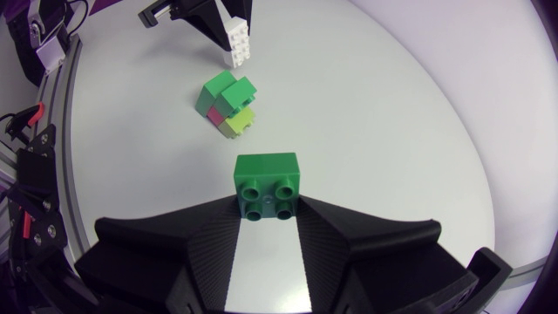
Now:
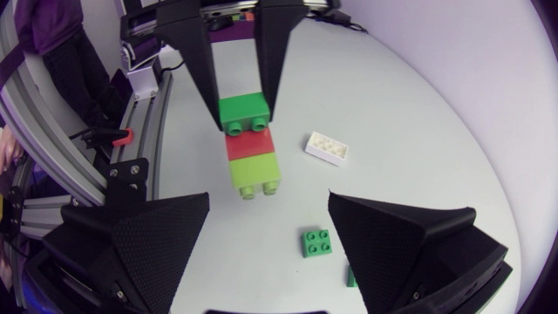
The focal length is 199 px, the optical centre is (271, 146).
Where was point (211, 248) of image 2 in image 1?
[121, 200]
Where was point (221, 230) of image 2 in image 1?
[127, 177]
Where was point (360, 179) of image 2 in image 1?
[276, 93]
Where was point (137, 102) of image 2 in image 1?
[48, 76]
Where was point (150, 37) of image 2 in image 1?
[54, 7]
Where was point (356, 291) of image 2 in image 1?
[294, 224]
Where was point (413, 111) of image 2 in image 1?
[339, 29]
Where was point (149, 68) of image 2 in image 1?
[54, 38]
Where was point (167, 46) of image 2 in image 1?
[80, 17]
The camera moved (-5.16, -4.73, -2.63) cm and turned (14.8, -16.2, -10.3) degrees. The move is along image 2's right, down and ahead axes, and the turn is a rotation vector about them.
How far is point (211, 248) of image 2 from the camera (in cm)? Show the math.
Match in image 1: (121, 200)
Lens distortion: too large to triangulate
Depth ≈ 21.7 cm
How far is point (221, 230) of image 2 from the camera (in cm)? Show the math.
Match in image 1: (127, 177)
Lens distortion: too large to triangulate
Depth ≈ 23.3 cm
